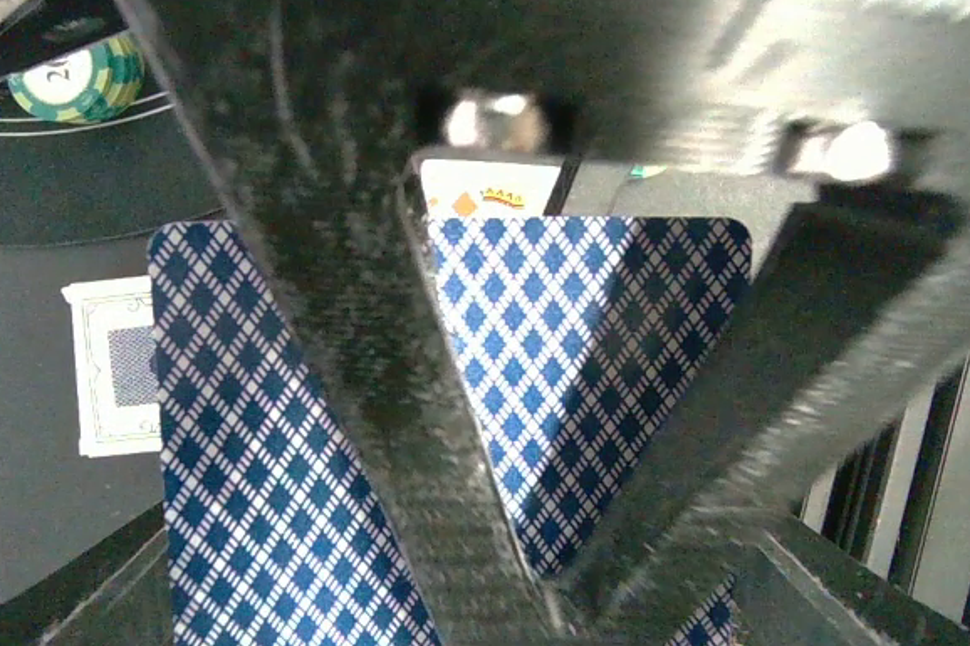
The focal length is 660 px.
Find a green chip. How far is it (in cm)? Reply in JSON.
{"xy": [78, 81], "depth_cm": 24.1}
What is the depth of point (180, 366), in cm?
6.4
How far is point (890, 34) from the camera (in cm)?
3.6
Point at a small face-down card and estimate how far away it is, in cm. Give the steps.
Position in the image: (125, 369)
Edges: (105, 281), (122, 456)
Span in the image = sqrt((122 - 105)^2 + (456 - 281)^2) = 176 px
Physical span ≈ 6.5 cm
Depth = focal length * physical span / span in the image = 660 * 6.5 / 176 = 24.4 cm
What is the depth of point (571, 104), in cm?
3.8
